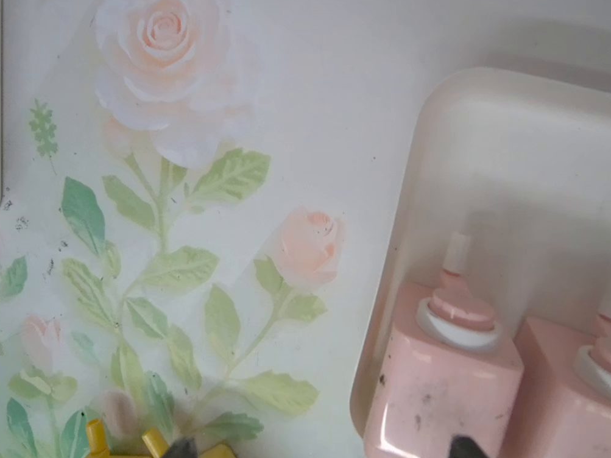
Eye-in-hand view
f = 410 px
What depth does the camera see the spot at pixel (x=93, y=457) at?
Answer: Maybe 29.5 centimeters.
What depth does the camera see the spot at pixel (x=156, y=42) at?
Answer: Maybe 25.7 centimeters.
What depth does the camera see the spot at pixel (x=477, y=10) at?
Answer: Maybe 20.6 centimeters.
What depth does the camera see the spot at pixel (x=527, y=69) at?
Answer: Maybe 20.5 centimeters.
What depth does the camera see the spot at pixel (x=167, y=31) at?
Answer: Maybe 25.4 centimeters.
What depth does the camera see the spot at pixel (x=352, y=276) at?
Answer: Maybe 24.8 centimeters.
